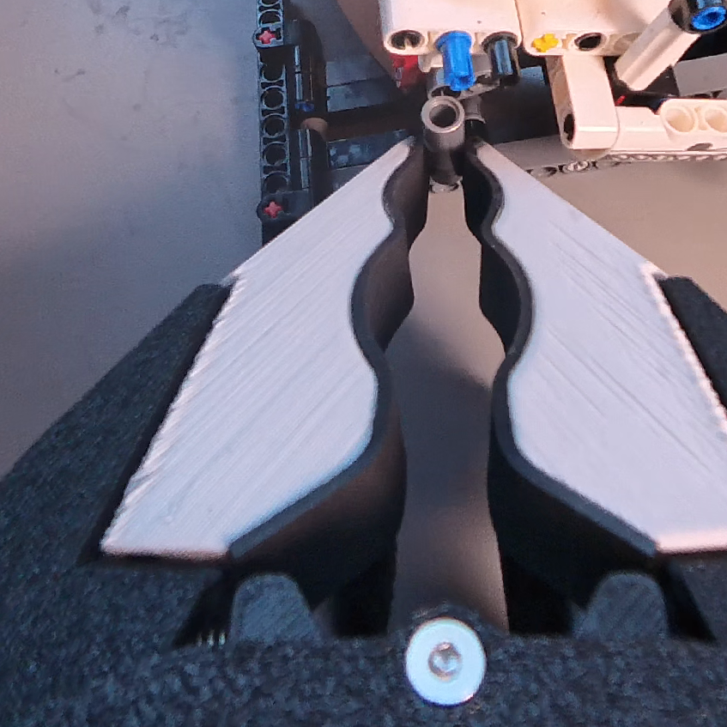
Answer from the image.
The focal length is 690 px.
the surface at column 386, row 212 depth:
108 mm.
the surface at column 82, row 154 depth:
183 mm.
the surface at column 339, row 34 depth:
181 mm.
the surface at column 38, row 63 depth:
190 mm.
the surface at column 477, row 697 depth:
56 mm.
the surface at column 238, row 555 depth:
70 mm.
